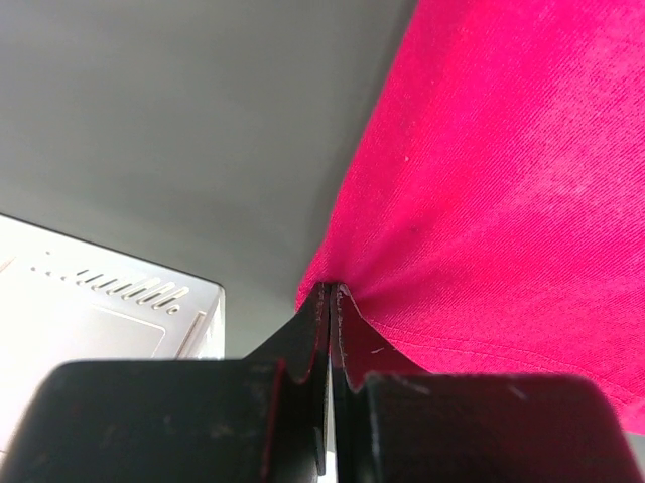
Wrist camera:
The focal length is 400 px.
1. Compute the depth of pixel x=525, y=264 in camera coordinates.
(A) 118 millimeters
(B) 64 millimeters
A
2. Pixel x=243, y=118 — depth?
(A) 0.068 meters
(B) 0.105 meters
B
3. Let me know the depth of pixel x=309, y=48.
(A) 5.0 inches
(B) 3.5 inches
B
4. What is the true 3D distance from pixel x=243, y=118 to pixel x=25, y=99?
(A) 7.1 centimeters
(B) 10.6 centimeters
A
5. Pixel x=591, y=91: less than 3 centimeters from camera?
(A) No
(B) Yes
A
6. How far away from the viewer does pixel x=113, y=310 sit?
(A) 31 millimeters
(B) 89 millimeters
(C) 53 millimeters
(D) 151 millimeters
D
